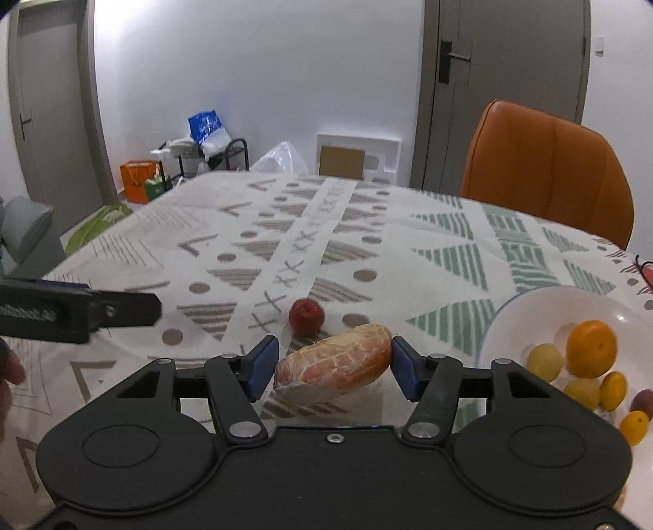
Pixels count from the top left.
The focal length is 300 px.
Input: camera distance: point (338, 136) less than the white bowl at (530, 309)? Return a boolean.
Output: False
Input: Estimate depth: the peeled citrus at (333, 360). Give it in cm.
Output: 12.0 centimetres.
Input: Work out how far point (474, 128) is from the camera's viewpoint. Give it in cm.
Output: 129.7 centimetres.
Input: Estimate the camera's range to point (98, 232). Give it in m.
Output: 1.751 metres.
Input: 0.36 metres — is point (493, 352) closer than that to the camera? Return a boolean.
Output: True
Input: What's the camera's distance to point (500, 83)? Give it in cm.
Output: 112.0 centimetres.
